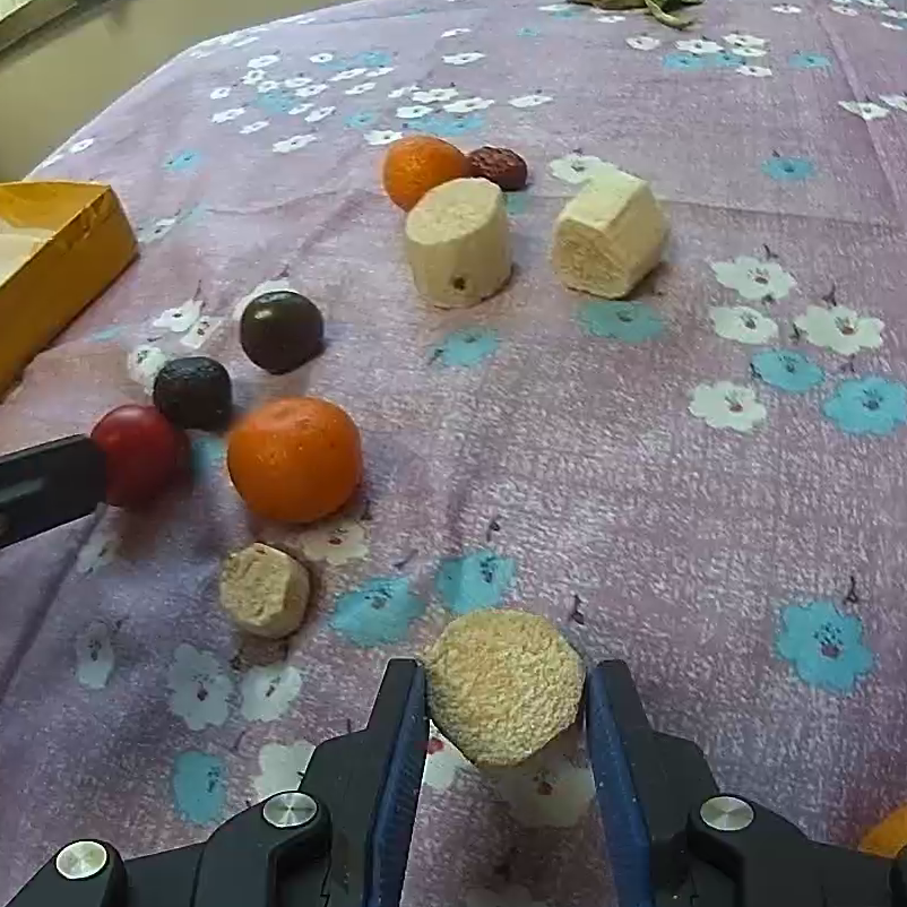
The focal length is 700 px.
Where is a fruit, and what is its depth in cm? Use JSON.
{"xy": [293, 452], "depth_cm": 16.6}
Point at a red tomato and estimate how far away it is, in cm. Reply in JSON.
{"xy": [143, 447], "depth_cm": 18.5}
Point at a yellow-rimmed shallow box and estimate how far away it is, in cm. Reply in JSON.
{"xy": [10, 304], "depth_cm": 25.0}
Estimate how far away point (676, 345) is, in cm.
19.6
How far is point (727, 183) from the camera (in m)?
0.24
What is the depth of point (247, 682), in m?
0.16
